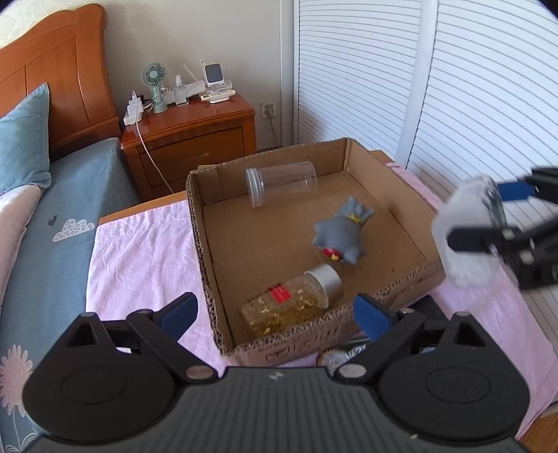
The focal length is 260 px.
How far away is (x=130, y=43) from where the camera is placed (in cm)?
73.9

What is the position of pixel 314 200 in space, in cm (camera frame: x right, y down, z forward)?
(5.5, -4.9, 36.7)

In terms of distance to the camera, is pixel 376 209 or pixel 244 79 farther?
pixel 244 79

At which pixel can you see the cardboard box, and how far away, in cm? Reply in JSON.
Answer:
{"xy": [401, 282], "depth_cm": 19.1}

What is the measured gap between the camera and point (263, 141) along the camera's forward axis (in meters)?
1.373

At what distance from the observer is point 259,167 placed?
35.5 centimetres

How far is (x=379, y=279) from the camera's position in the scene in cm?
27.0

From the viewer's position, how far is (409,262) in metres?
0.281

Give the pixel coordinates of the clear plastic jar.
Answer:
[279, 183]

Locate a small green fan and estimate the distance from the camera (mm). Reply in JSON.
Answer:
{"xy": [155, 85], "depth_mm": 804}

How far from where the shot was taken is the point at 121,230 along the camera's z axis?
35.3cm

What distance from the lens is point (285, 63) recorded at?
42.64 inches

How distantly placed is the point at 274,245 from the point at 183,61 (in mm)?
1063

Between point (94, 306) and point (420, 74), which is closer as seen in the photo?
point (94, 306)

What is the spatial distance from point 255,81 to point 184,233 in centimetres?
108.2

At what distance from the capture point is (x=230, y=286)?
268 mm

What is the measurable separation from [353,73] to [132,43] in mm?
907

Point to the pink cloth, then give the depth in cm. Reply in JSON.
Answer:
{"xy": [140, 251], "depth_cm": 32.5}

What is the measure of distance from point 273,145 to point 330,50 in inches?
27.03

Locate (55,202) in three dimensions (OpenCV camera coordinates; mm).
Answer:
(-644, -93, 549)

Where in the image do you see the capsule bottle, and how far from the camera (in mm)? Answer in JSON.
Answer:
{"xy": [293, 303], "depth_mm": 211}

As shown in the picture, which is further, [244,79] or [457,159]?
[244,79]
